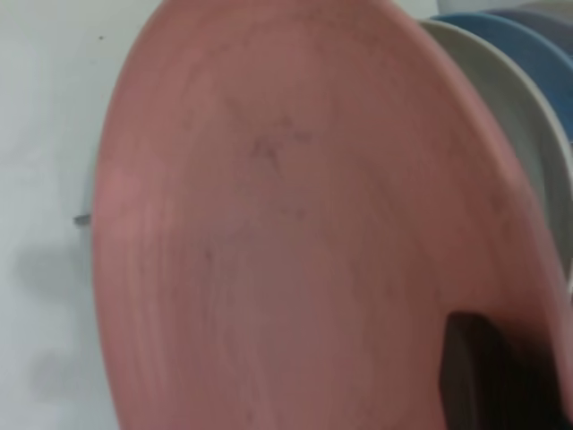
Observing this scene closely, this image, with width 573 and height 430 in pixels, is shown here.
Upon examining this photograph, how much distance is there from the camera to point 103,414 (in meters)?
0.343

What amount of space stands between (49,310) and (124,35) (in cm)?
18.1

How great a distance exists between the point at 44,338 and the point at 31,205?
80 mm

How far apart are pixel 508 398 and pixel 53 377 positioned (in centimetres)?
30.4

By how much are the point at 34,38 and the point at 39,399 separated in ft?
0.715

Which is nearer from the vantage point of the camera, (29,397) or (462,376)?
(462,376)

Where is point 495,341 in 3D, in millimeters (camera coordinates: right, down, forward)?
(43, 25, 111)

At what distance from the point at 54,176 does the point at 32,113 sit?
0.131ft

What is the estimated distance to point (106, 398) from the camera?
1.127 feet

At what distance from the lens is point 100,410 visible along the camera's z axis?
0.342 meters

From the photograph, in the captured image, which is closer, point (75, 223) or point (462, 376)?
point (462, 376)

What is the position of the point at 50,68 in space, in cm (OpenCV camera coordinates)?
(-14.2, -9.3, 33.9)

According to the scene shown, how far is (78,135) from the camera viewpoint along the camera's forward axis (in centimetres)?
34.4

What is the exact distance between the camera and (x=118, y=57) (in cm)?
35.6

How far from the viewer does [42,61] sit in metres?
0.337

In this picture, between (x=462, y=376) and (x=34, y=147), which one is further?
(x=34, y=147)

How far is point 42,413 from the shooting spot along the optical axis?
327mm

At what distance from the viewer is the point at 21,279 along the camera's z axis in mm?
325

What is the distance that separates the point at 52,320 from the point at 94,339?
2.8 cm

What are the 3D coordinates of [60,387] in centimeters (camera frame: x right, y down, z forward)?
(-13.4, 10.1, 33.2)

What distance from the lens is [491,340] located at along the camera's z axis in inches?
4.37
